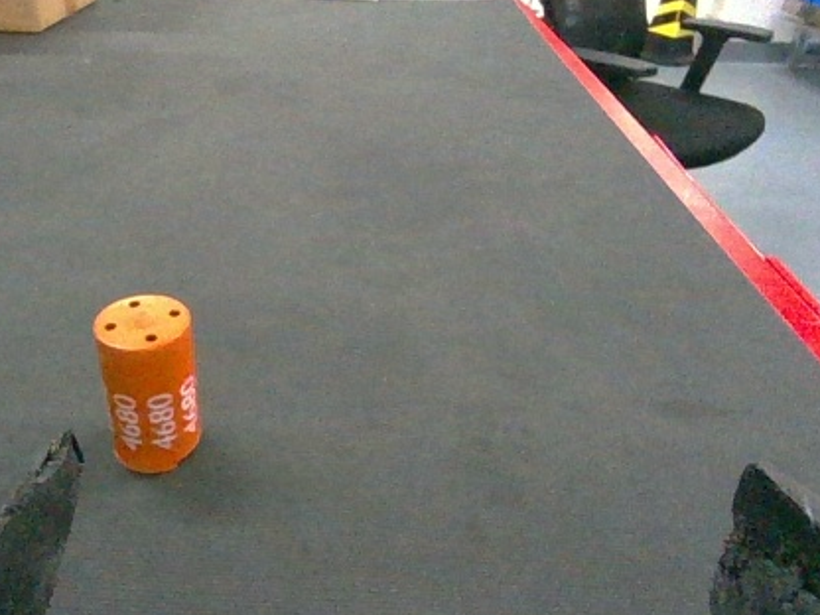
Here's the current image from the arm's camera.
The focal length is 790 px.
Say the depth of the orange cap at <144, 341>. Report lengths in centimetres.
35.9
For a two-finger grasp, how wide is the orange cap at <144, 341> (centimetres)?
4.1
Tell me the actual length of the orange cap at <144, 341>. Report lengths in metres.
0.088
